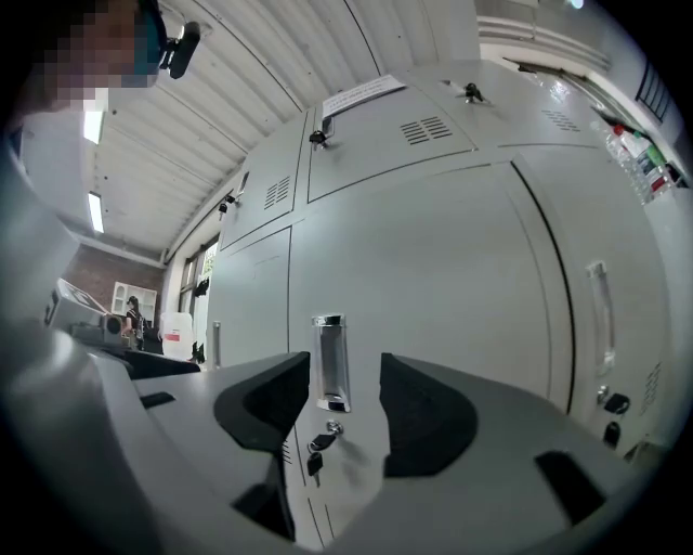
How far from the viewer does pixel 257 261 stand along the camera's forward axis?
0.271 meters

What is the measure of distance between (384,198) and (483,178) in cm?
12.2

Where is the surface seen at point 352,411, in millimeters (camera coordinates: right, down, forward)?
(6, 145, 143)

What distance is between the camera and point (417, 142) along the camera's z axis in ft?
0.620

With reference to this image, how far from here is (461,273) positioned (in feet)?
0.442

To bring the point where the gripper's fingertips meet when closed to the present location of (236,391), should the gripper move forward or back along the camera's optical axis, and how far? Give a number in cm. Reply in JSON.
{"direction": "back", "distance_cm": 6.3}

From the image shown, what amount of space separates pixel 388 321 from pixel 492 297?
10.0 cm

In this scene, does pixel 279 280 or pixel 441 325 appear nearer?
pixel 441 325

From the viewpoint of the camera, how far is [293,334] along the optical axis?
0.660 feet

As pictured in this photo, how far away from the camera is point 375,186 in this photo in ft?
0.661

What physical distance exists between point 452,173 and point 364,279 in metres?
0.166

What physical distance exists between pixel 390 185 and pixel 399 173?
0.023 metres

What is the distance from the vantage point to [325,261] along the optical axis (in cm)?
20.5

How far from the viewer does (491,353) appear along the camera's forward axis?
0.106 m

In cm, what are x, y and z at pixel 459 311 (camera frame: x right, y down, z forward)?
(10.2, 3.4, 12.8)

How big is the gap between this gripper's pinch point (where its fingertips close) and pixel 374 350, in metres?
0.063

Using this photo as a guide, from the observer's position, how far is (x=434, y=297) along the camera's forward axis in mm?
141

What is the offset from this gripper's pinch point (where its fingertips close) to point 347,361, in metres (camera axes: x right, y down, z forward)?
(0.008, 0.040, 0.055)

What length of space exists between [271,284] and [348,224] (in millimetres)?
147

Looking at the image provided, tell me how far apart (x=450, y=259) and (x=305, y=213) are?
211mm

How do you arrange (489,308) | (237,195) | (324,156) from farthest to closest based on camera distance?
(237,195) → (324,156) → (489,308)

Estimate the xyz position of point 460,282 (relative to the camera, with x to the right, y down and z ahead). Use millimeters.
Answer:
(106, 7, 133)

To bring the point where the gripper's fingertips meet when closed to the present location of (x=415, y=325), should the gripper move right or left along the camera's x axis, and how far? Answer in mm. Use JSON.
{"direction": "right", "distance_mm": 71}

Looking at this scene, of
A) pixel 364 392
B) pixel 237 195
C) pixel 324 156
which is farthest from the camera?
pixel 237 195

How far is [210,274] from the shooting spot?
2.016 meters

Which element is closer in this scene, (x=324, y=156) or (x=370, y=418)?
(x=370, y=418)

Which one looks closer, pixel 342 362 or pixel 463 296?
pixel 463 296
